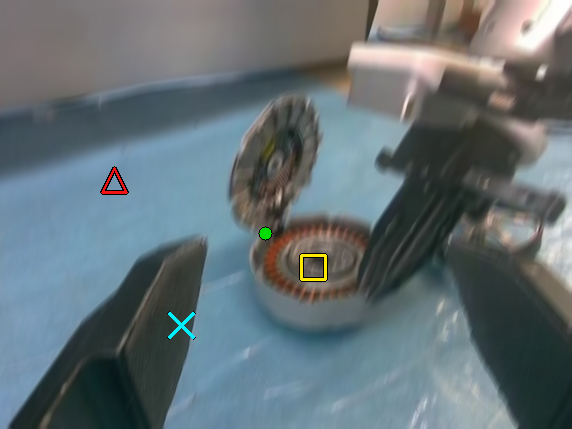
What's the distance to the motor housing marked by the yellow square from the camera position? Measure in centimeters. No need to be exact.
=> approximately 22 centimetres
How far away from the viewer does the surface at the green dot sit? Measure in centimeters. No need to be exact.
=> approximately 24 centimetres
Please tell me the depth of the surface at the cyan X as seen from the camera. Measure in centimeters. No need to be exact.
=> approximately 8 centimetres
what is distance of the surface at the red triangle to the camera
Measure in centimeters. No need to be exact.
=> approximately 37 centimetres
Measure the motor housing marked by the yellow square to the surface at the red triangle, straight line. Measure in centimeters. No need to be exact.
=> approximately 26 centimetres
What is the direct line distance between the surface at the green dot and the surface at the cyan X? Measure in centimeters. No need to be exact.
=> approximately 15 centimetres
